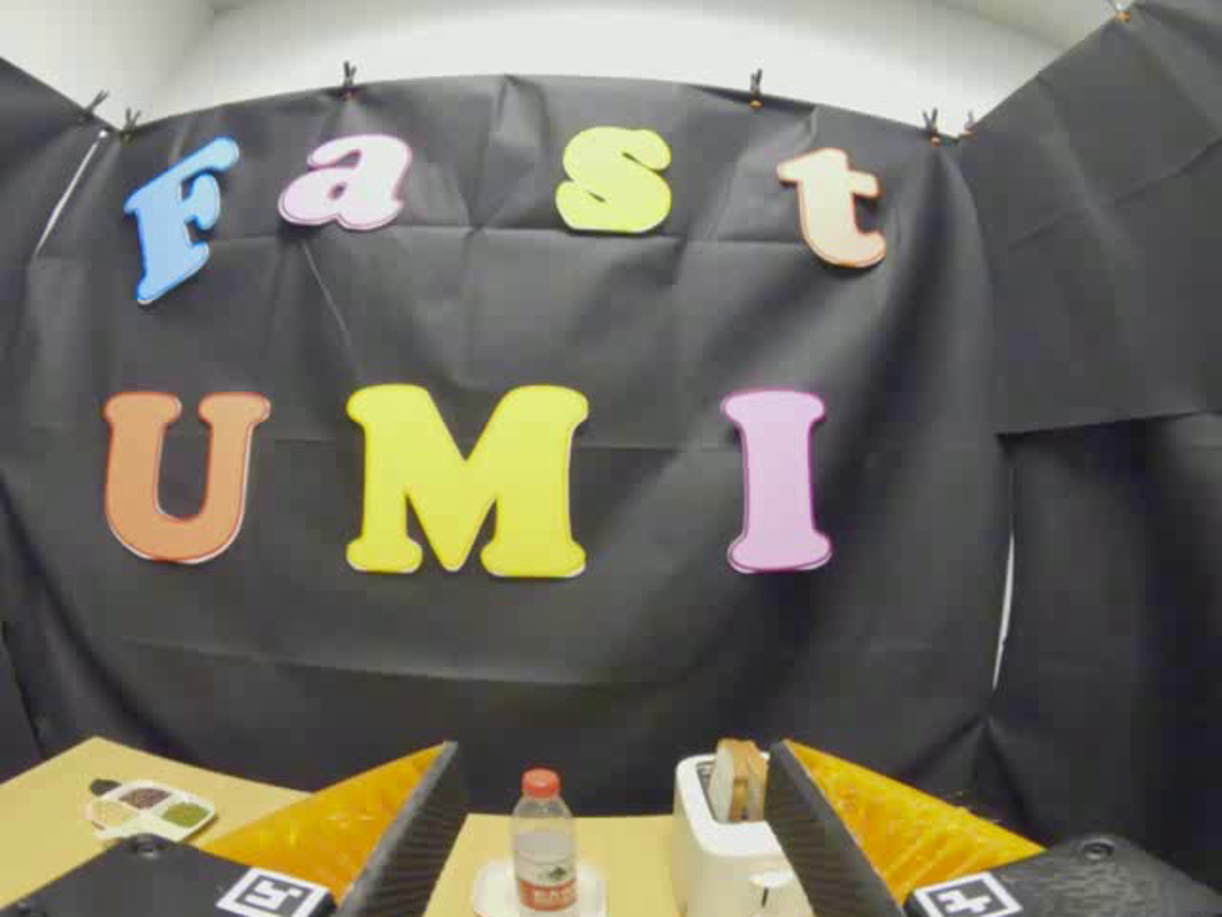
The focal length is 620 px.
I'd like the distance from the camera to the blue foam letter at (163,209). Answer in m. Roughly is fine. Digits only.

0.80

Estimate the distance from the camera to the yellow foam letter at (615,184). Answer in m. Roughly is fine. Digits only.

0.92

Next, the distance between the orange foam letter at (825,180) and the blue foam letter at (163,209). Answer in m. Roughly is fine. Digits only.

1.25

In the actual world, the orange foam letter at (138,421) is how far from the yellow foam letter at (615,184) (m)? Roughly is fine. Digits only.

0.92

